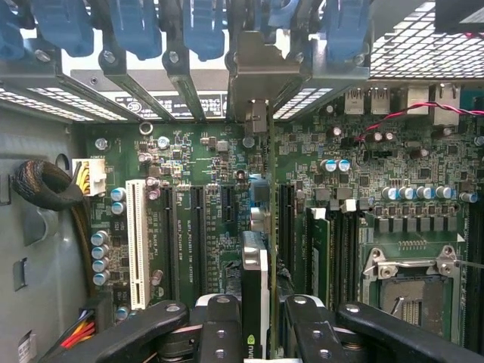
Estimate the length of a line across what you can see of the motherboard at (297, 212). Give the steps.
True size ≈ 27.4 cm
Endpoints: (90, 199), (468, 224)
Size in pixels = √((468 - 90)² + (224 - 199)²) = 379 px
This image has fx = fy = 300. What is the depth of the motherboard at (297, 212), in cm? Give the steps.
Distance from the camera = focal length · true size / size in pixels = 300 · 27.4 / 379 = 21.7 cm
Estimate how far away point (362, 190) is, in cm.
21.4
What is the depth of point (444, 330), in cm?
22.4
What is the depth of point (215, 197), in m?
0.208
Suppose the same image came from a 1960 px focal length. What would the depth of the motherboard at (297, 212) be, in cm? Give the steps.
Distance from the camera = focal length · true size / size in pixels = 1960 · 27.4 / 379 = 141.7 cm
